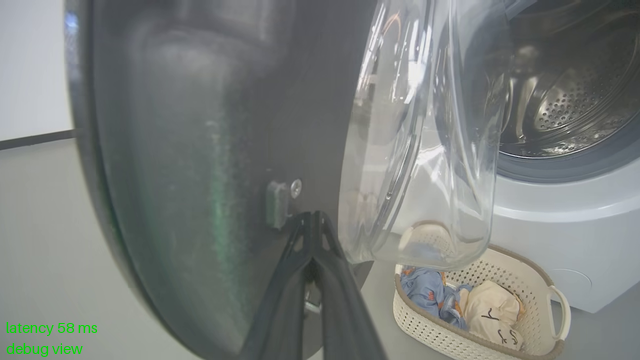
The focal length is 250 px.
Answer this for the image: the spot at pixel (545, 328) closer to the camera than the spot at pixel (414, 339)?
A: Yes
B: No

A

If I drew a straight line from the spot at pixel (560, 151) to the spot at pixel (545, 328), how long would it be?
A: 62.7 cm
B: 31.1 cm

B

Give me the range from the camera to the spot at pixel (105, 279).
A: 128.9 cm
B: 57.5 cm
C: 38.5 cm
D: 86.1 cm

B

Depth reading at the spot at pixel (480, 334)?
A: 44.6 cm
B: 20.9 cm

A

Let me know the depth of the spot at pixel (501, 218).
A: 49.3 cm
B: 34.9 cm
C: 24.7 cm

A

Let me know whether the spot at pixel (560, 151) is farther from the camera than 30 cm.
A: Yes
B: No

A

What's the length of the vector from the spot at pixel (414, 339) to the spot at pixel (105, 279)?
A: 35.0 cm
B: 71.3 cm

B

